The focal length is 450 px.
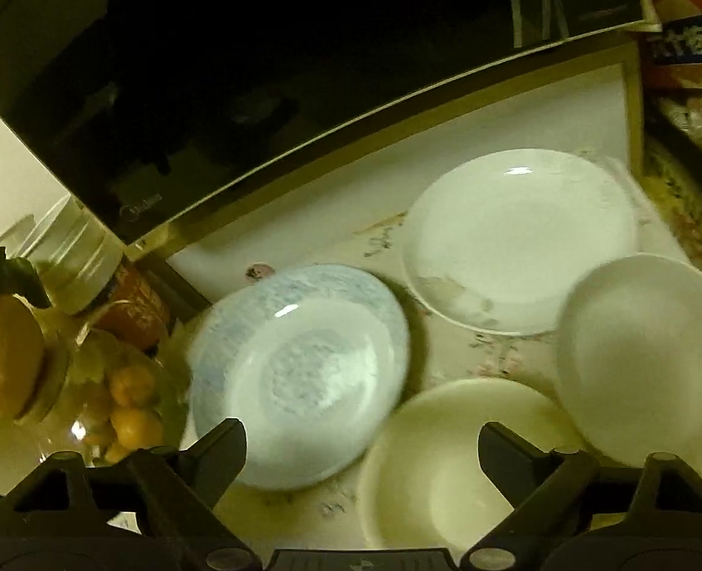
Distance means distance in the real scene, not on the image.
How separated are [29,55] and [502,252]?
1.161 ft

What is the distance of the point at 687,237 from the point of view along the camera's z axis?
0.494 metres

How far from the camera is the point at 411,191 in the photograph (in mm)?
380

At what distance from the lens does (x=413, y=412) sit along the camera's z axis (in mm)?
229

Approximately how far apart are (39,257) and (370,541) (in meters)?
0.314

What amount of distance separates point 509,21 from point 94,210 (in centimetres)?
31.4

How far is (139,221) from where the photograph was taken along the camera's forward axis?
0.312m

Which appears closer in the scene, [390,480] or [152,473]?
[152,473]

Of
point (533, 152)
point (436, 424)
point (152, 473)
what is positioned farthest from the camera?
point (533, 152)

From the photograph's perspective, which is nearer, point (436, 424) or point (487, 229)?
point (436, 424)

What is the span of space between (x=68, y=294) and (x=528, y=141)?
406mm

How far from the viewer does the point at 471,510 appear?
0.216 meters

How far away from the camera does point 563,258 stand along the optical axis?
28.7cm

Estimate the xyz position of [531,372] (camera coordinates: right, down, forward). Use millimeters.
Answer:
(109, 51, 250)

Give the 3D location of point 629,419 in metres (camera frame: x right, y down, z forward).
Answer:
(0.151, 0.071, 0.201)

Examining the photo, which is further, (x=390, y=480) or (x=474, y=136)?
(x=474, y=136)

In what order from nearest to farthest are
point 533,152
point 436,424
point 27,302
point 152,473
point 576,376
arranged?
point 152,473, point 576,376, point 436,424, point 27,302, point 533,152

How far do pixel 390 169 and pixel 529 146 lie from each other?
12.4cm

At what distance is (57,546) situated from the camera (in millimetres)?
47

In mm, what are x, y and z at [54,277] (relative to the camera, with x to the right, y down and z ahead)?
(-238, -11, 303)

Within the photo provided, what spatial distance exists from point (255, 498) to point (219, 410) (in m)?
0.082

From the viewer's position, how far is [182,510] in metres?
0.065

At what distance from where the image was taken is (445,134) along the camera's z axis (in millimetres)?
346
